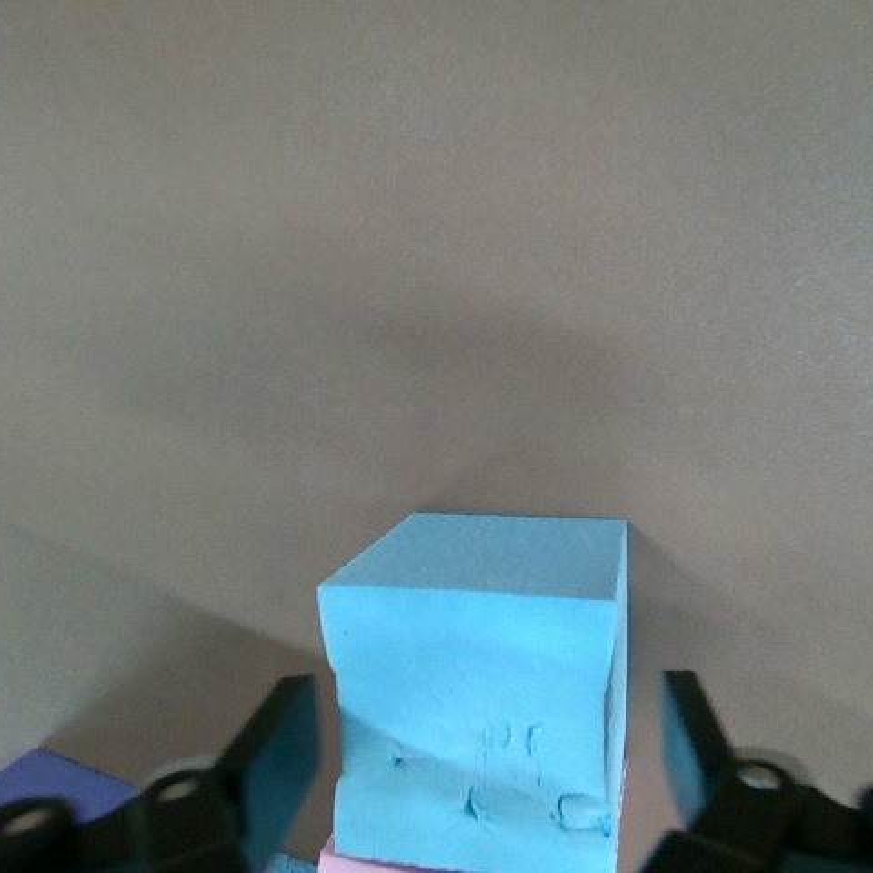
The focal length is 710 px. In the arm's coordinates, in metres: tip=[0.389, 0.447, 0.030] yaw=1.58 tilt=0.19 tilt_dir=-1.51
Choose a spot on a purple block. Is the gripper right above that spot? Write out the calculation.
Purple block: at (40, 773)
Going straight down, the gripper lands at: (489, 695)
Gap right in the picture ~ -0.151 m
Gap up in the picture ~ -0.050 m
Picture right, in the arm's axes = (cos(yaw), sin(yaw)) = (cos(1.58), sin(1.58)) = (-0.009, 1.000)
Picture up, in the arm's axes = (-sin(yaw), cos(yaw)) = (-1.000, -0.009)
Move = gap right * picture right + gap up * picture up = -0.151 * (-0.009, 1.000) + (-0.050) * (-1.000, -0.009) = (0.051, -0.151) m
Target = tip + move = (0.389, 0.447) + (0.051, -0.151) = (0.440, 0.296) m
Distance to move = sqrt(0.051**2 + (-0.151)**2) = 0.159 m
Lined up (within 0.02 m)? 0.159 >= 0.02, so no
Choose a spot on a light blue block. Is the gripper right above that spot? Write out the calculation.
Light blue block: at (477, 628)
Going straight down, the gripper lands at: (489, 695)
Gap right in the picture ~ 0.005 m
Gap up in the picture ~ 0.027 m
Picture right, in the arm's axes = (cos(yaw), sin(yaw)) = (cos(1.58), sin(1.58)) = (-0.009, 1.000)
Picture up, in the arm's axes = (-sin(yaw), cos(yaw)) = (-1.000, -0.009)
Move = gap right * picture right + gap up * picture up = 0.005 * (-0.009, 1.000) + 0.027 * (-1.000, -0.009) = (-0.027, 0.005) m
Target = tip + move = (0.389, 0.447) + (-0.027, 0.005) = (0.362, 0.452) m
Distance to move = sqrt((-0.027)**2 + 0.005**2) = 0.027 m
Lined up (within 0.02 m)? 0.027 >= 0.02, so no
